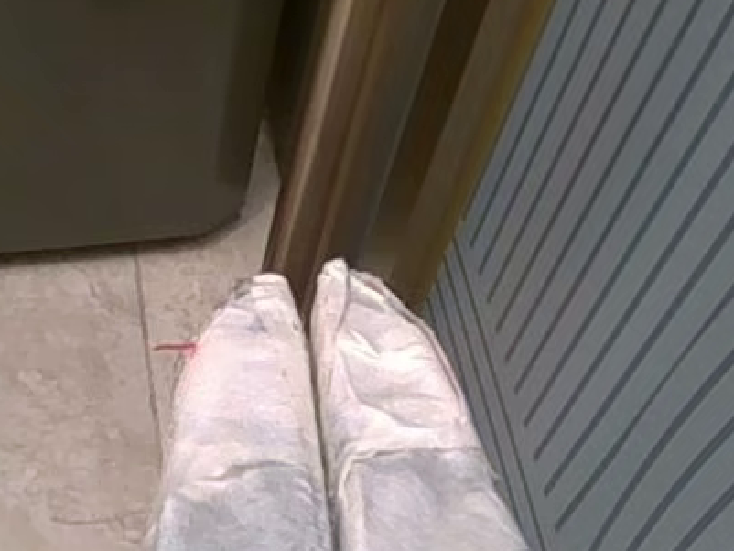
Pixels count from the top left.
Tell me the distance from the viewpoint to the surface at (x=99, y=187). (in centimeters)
about 84.0 cm
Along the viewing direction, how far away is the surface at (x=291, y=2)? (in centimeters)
about 80.4 cm
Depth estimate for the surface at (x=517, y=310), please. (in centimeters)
about 37.1 cm
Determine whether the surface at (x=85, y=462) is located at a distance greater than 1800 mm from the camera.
nope
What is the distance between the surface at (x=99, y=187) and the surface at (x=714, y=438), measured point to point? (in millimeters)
about 624 mm
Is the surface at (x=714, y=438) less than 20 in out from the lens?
yep
